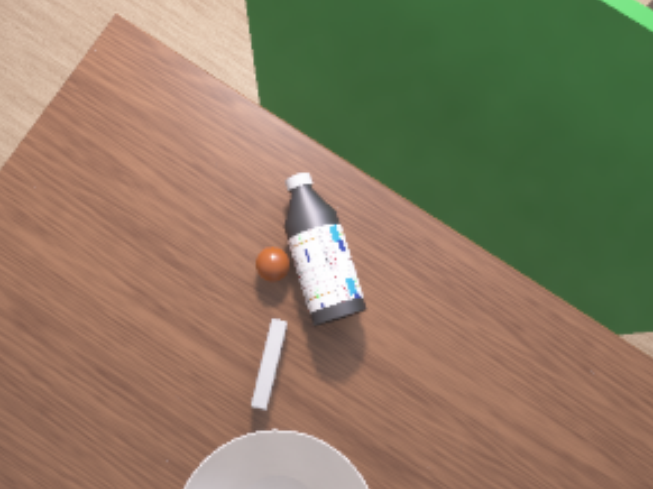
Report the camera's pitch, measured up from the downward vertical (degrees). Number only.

10

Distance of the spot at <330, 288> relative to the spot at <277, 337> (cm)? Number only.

8.7

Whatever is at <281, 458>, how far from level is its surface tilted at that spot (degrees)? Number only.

49

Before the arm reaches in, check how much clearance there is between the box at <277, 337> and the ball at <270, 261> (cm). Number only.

4.3

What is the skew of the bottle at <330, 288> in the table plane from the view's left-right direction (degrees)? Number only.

73

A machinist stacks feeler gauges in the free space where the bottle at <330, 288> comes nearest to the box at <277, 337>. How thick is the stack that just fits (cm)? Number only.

2.7

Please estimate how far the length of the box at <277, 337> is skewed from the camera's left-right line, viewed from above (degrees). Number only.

77

